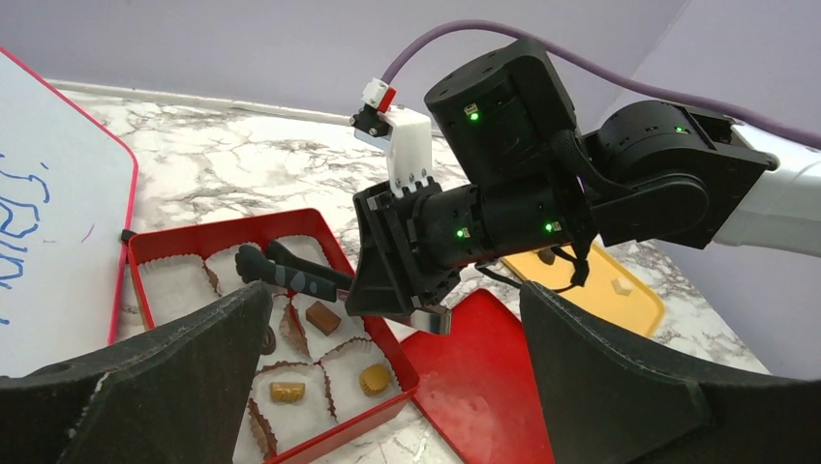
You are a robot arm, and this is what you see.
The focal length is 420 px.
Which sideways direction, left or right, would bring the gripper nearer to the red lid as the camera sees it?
right

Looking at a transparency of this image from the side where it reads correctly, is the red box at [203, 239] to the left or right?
left

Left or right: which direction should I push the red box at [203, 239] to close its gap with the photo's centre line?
right

